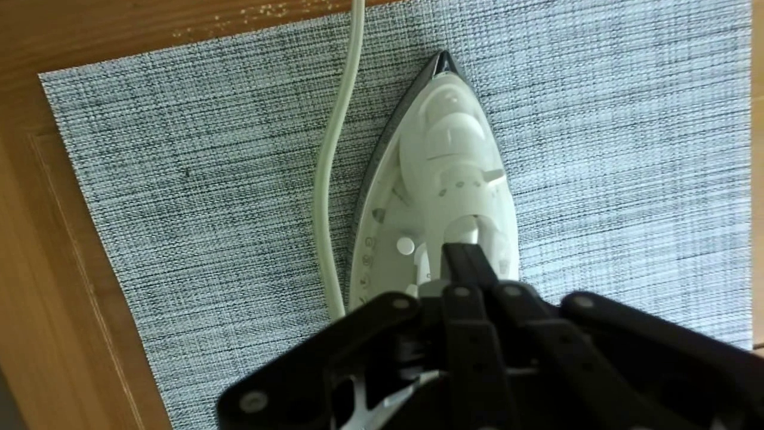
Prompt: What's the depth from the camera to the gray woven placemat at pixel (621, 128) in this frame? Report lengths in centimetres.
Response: About 29.6 cm

